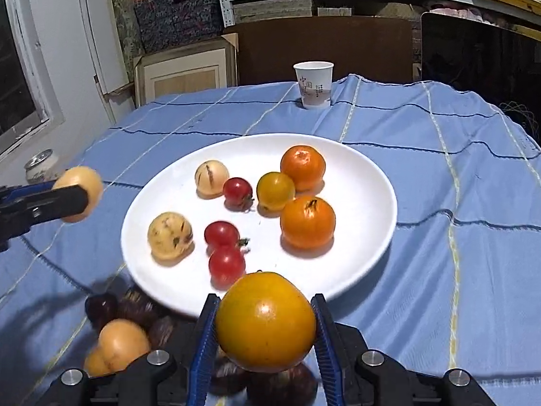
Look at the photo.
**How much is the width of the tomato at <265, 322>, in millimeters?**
~37 mm

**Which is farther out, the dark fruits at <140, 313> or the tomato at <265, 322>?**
the dark fruits

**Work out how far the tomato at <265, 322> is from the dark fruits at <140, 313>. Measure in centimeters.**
~15.3 cm

